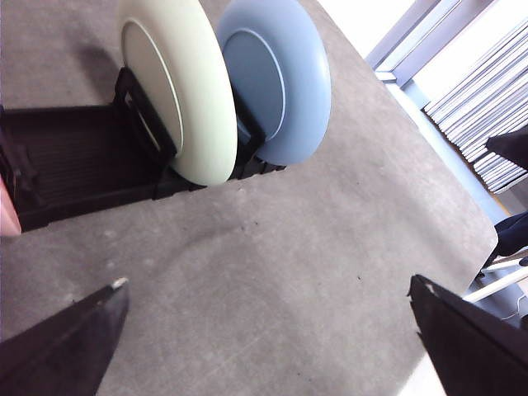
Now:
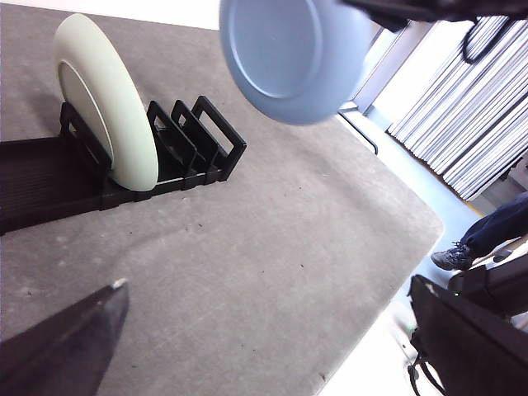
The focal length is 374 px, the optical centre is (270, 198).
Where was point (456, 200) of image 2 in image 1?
[483, 192]
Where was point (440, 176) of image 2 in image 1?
[471, 164]
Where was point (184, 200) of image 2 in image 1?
[240, 191]
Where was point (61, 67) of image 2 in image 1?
[128, 26]
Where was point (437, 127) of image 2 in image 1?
[478, 112]
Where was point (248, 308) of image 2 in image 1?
[305, 329]
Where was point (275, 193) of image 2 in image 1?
[333, 188]
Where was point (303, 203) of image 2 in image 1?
[360, 201]
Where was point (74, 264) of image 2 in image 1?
[124, 266]
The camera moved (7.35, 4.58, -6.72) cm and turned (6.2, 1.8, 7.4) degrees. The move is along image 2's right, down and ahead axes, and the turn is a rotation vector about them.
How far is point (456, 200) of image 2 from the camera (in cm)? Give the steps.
Match in image 1: (483, 192)
Lens distortion: small
Without the rotation = (483, 192) rotated by (-6.2, -1.8, -7.4) degrees = (468, 206)
Disparity in x = 468 − 456 = 12 px
Pixels from centre = 468 − 270 = 198 px
Depth = (focal length × move right − pixels from centre × move ahead) ÷ disparity = (374 × 7.35 − 198 × (-6.72)) ÷ 12 = (2748.9 − (-1330.56)) ÷ 12 = 4079.46 ÷ 12 = 340.0 cm
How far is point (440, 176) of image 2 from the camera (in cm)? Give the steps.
Match in image 1: (471, 164)
Lens distortion: small
Without the rotation = (471, 164) rotated by (-6.2, -1.8, -7.4) degrees = (451, 180)
Disparity in x = 451 − 440 = 11 px
Pixels from centre = 451 − 270 = 181 px
Depth = (focal length × move right − pixels from centre × move ahead) ÷ disparity = (374 × 7.35 − 181 × (-6.72)) ÷ 11 = (2748.9 − (-1216.32)) ÷ 11 = 3965.22 ÷ 11 = 360.5 cm
